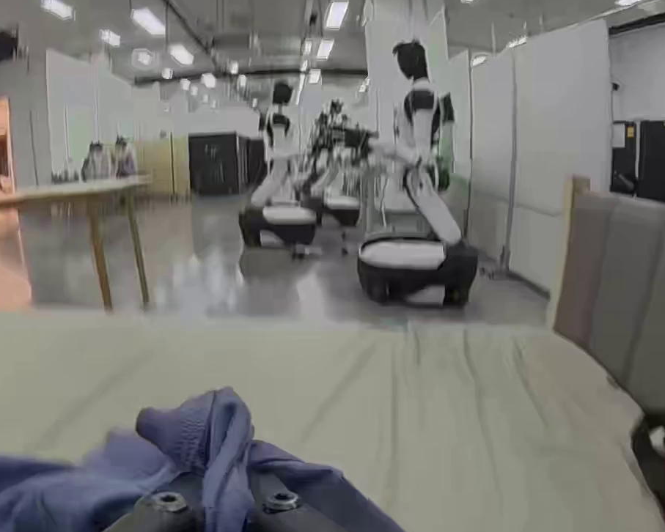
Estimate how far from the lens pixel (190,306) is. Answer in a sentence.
From the viewpoint of this photo, pixel (190,306) is 2367 millimeters away.
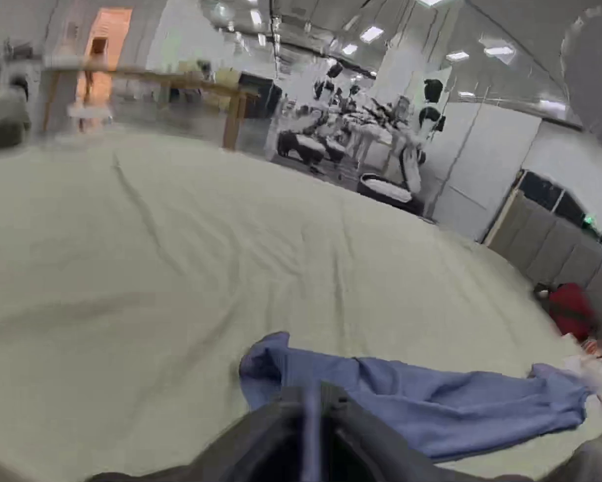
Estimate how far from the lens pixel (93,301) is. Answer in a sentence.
From the viewpoint of this photo, pixel (93,301) is 241 millimeters away.
